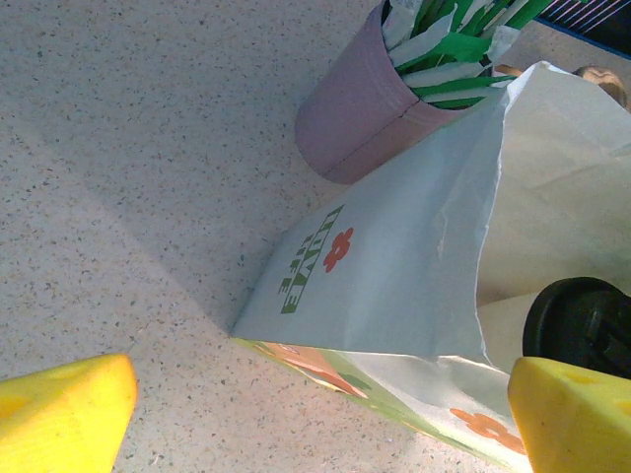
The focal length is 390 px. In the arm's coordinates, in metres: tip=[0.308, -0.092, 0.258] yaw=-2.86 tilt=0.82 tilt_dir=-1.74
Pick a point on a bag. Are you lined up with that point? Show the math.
Bag: at (362, 303)
Spot straight below the gripper: (193, 345)
Offset right in the image ≈ 0.031 m
Offset up in the image ≈ 0.021 m
Image right, in the arm's axes = (cos(yaw), sin(yaw)) = (cos(-2.86), sin(-2.86)) = (-0.961, -0.278)
Image up, in the arm's axes = (-sin(yaw), cos(yaw)) = (0.278, -0.961)
Move = offset right * image right + offset up * image up = 0.031 * (-0.961, -0.278) + 0.021 * (0.278, -0.961) = (-0.024, -0.029) m
Goal = tip + move = (0.308, -0.092) + (-0.024, -0.029) = (0.284, -0.121) m
Length of the move = sqrt((-0.024)^2 + (-0.029)^2) = 0.038 m
Lined up (within 0.02 m)? 0.038 >= 0.02, so no
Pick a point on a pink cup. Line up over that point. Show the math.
Pink cup: at (362, 117)
Spot straight below the gripper: (193, 345)
Offset right in the image ≈ 0.098 m
Offset up in the image ≈ 0.172 m
Image right, in the arm's axes = (cos(yaw), sin(yaw)) = (cos(-2.86), sin(-2.86)) = (-0.961, -0.278)
Image up, in the arm's axes = (-sin(yaw), cos(yaw)) = (0.278, -0.961)
Move = offset right * image right + offset up * image up = 0.098 * (-0.961, -0.278) + 0.172 * (0.278, -0.961) = (-0.046, -0.193) m
Goal = tip + move = (0.308, -0.092) + (-0.046, -0.193) = (0.262, -0.285) m
Length of the move = sqrt((-0.046)^2 + (-0.193)^2) = 0.198 m
Lined up before moving (within 0.02 m)? 0.198 >= 0.02, so no
